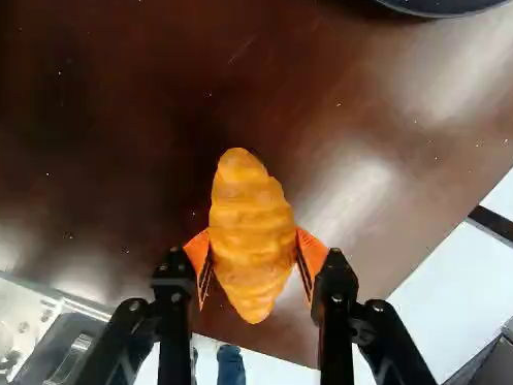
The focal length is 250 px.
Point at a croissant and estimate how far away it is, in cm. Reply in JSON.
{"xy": [250, 224], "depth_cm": 15.7}
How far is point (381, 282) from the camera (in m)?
0.249
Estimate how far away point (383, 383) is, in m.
0.102
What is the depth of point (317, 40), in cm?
15.4
